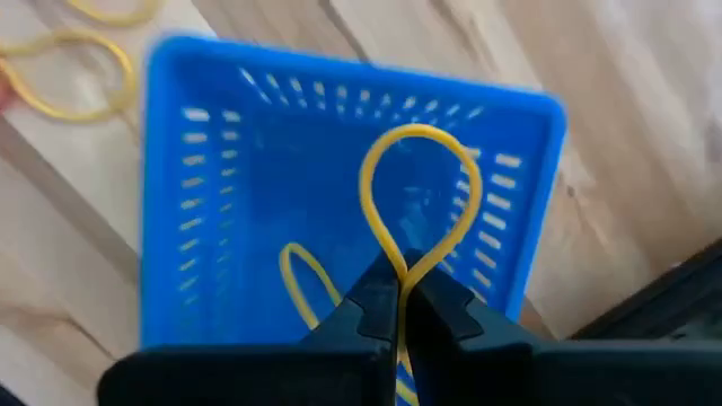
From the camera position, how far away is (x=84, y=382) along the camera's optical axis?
17.9 centimetres

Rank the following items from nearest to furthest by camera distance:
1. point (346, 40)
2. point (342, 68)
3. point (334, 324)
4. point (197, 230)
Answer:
point (334, 324)
point (342, 68)
point (197, 230)
point (346, 40)

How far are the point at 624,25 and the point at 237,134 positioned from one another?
0.167 meters

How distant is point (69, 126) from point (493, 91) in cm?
16.5

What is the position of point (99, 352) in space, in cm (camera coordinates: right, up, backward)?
(-13.0, -7.1, -17.5)

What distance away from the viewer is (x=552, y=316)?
186mm

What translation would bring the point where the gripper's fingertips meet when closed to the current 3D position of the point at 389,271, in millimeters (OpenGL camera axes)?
(-6, 3, 22)

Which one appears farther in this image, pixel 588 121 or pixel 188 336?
pixel 588 121

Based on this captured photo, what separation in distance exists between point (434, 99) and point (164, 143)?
0.075m

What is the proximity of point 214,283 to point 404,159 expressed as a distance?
93 millimetres

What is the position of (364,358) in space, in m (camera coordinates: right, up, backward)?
(0.000, -0.014, -0.034)

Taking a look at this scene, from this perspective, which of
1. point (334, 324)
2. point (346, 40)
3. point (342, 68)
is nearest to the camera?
point (334, 324)

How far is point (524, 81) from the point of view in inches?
6.17

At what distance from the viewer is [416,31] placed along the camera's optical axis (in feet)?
0.489

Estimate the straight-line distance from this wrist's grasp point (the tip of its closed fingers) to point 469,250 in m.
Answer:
0.049

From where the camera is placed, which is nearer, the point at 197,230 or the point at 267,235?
the point at 197,230

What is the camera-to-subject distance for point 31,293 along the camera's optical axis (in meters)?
0.166

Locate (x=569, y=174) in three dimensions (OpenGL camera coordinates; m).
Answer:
(0.092, 0.014, -0.168)

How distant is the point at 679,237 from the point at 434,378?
180mm

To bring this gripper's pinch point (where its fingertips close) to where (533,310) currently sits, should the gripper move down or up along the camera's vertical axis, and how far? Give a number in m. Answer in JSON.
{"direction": "down", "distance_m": 0.035}

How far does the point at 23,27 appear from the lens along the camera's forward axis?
0.140 metres

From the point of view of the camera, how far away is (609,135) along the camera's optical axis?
165mm

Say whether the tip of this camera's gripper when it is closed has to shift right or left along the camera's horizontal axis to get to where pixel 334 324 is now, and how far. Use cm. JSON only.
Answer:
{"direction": "left", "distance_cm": 1.6}

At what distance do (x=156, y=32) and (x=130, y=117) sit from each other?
0.036m

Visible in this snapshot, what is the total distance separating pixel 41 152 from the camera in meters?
0.151

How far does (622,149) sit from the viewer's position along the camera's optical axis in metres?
0.167

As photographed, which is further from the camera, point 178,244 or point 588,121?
point 588,121
